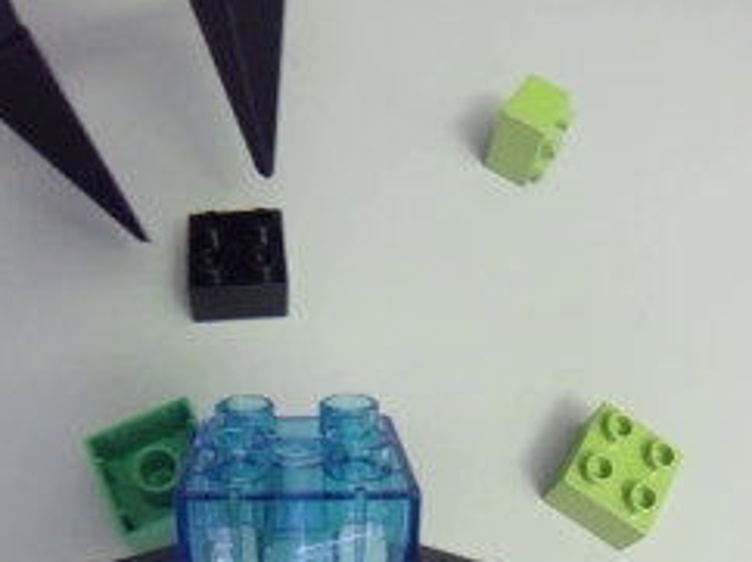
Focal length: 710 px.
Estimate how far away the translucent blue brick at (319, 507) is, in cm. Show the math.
Real span ≈ 3.2 cm
Endpoints: (175, 507), (417, 507)
Apparent span = 417 − 175 = 242 px
Depth = focal length × real span ÷ apparent span = 710 × 3.2 ÷ 242 = 9.4 cm
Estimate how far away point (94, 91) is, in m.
0.28
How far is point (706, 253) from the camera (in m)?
0.26
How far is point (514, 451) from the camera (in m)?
0.21
